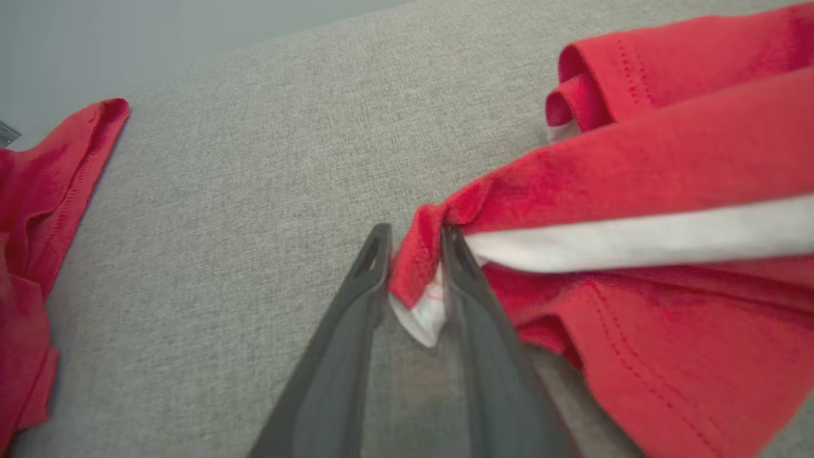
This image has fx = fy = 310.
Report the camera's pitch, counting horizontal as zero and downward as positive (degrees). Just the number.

59

